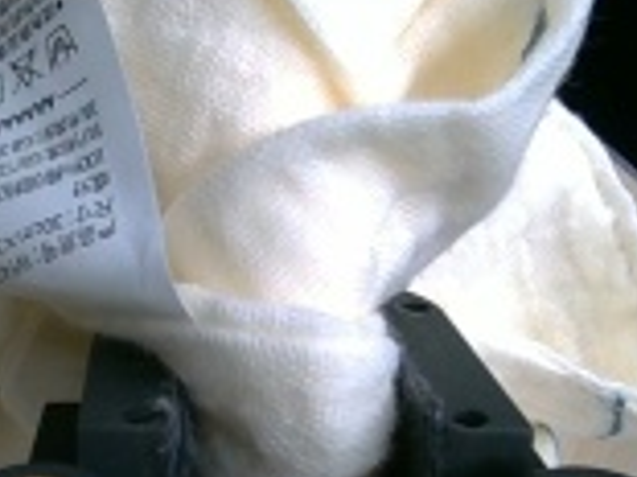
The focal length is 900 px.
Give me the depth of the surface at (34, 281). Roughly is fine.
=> 3 in
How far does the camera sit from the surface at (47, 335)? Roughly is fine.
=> 4 in
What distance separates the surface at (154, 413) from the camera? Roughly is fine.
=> 3 in
